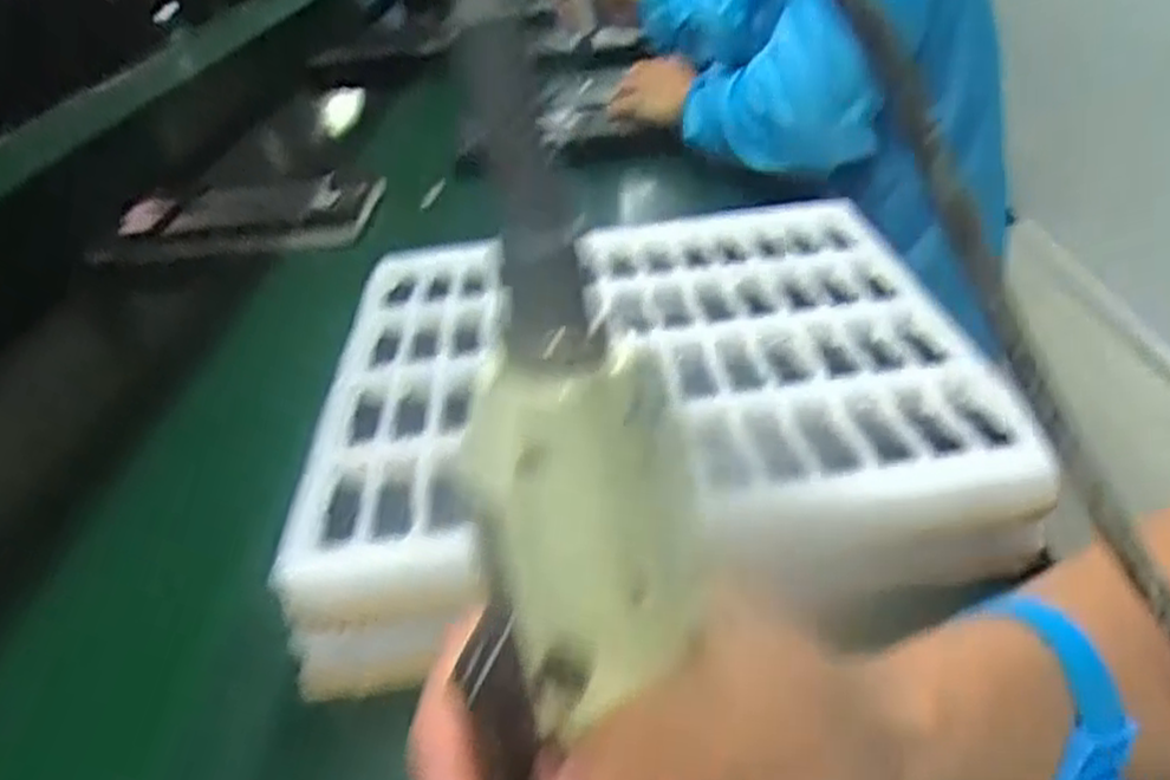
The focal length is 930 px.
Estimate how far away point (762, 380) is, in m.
0.49
